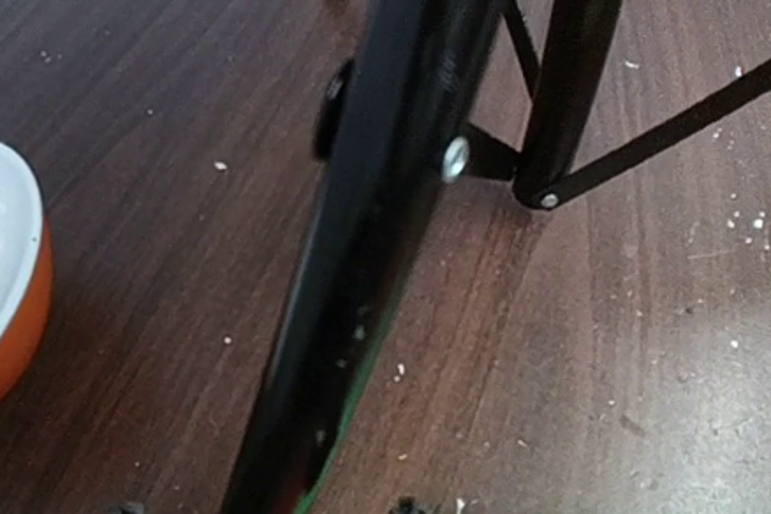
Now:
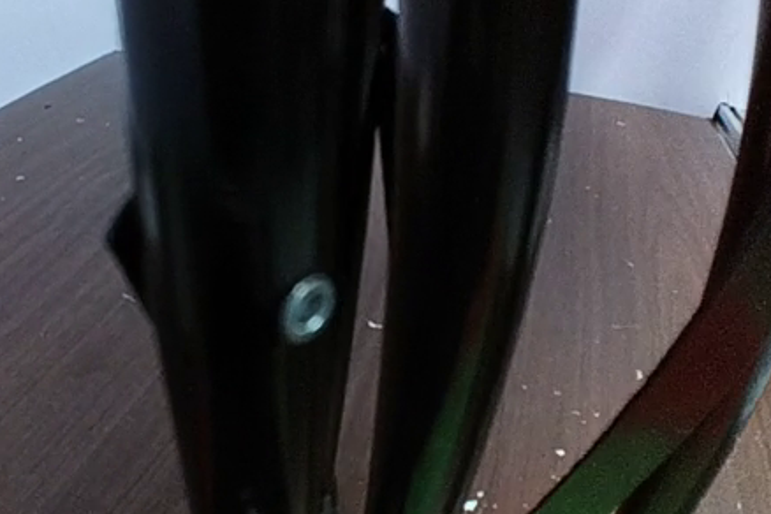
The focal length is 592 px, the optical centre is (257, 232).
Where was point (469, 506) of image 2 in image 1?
[758, 222]
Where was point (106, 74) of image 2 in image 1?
out of view
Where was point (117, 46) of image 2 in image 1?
out of view
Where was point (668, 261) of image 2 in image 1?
out of view
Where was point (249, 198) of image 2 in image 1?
moved
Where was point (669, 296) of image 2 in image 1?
out of view
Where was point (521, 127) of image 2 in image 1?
on the gripper
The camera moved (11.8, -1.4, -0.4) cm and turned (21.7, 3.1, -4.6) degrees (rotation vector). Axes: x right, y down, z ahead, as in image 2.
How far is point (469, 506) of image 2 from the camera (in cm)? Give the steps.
In image 1: (758, 222)
Lens distortion: too large to triangulate
Depth by eye ≈ 18.3 cm
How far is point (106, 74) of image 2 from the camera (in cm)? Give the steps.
In image 1: out of view, so can't triangulate
Depth by eye ≈ 64.1 cm
